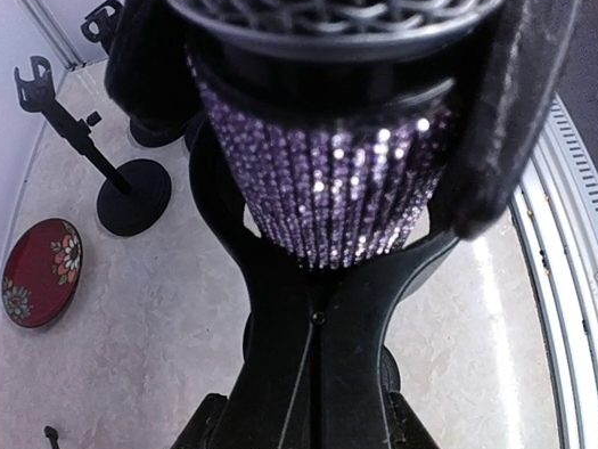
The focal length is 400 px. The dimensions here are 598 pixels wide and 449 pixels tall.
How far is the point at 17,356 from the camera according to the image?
0.437 m

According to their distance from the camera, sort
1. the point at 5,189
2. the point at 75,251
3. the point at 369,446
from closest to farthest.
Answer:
the point at 369,446 < the point at 75,251 < the point at 5,189

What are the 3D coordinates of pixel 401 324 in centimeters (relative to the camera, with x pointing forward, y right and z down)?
(38.1, 10.1, 9.8)

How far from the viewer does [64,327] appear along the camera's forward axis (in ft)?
1.458

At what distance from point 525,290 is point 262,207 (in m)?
0.386

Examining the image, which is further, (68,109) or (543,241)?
(68,109)

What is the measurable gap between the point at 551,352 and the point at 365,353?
370 millimetres

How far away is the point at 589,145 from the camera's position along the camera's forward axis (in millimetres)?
419

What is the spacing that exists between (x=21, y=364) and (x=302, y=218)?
0.554 m

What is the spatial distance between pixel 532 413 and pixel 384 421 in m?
0.357

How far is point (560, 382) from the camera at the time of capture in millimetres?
319

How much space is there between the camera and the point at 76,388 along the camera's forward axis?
406mm

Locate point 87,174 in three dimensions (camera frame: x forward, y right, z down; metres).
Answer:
(0.551, -0.321, -0.073)

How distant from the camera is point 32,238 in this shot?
500mm

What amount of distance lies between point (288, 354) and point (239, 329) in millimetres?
350

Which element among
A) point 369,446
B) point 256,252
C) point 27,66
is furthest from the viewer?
point 27,66

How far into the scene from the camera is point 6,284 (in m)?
0.471

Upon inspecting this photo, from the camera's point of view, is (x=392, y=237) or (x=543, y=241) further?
(x=543, y=241)

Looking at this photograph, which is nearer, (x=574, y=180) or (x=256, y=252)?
(x=256, y=252)

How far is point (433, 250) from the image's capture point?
0.082 m

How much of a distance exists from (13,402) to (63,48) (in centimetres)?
69.9

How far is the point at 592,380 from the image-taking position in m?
0.310

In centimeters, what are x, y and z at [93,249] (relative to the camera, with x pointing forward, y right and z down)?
(48.9, -27.2, 3.4)
